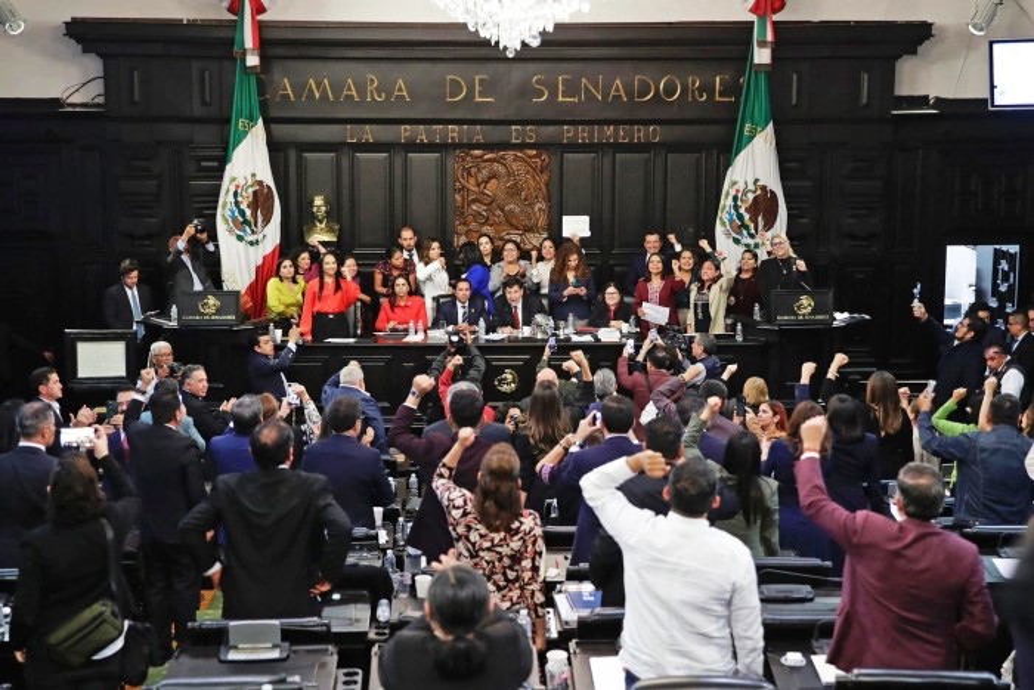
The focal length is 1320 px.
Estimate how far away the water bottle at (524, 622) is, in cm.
516.0
